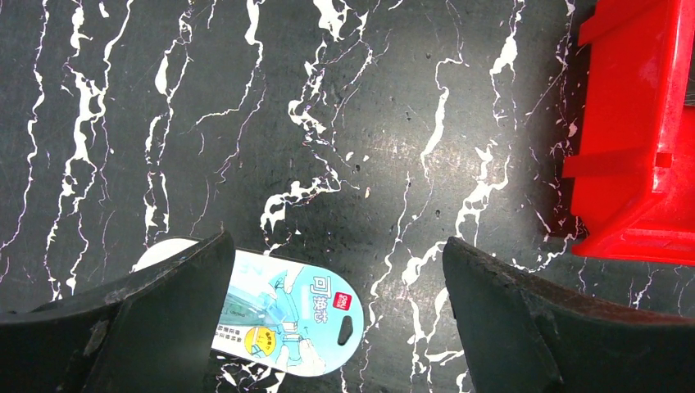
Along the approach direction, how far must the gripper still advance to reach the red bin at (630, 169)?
Roughly 4.3 centimetres.

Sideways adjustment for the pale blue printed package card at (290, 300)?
Left by 3.3 centimetres.

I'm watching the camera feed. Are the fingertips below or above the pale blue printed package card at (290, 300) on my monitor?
Above.

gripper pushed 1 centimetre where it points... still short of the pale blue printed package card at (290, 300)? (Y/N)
Y.

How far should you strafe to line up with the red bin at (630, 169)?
Right by 14.9 centimetres.

